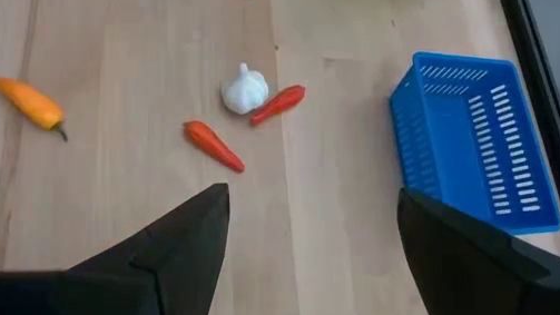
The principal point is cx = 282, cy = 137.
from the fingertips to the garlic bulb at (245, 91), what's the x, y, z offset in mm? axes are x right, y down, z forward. (-38, -53, 165)
